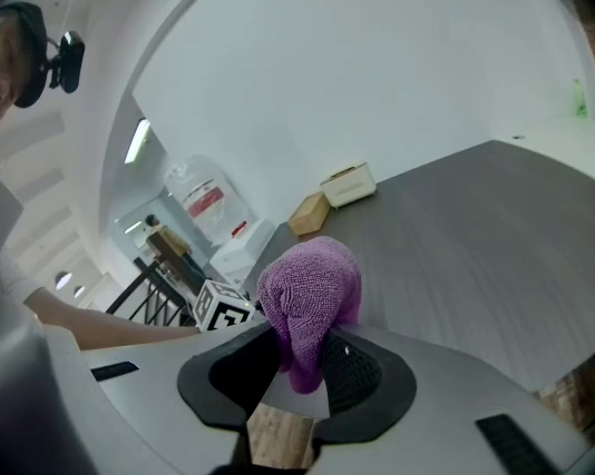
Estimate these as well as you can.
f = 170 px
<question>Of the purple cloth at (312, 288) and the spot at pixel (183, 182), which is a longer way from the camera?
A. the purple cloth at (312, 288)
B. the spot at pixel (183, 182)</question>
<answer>B</answer>
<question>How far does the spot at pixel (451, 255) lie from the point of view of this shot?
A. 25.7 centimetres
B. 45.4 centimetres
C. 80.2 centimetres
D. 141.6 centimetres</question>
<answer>A</answer>
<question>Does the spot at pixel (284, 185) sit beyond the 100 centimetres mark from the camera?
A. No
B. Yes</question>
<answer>A</answer>
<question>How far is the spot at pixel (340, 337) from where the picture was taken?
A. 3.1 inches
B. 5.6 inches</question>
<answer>A</answer>
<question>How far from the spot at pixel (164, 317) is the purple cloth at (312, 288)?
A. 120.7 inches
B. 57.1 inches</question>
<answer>A</answer>
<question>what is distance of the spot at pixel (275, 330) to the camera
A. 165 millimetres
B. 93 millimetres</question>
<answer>B</answer>
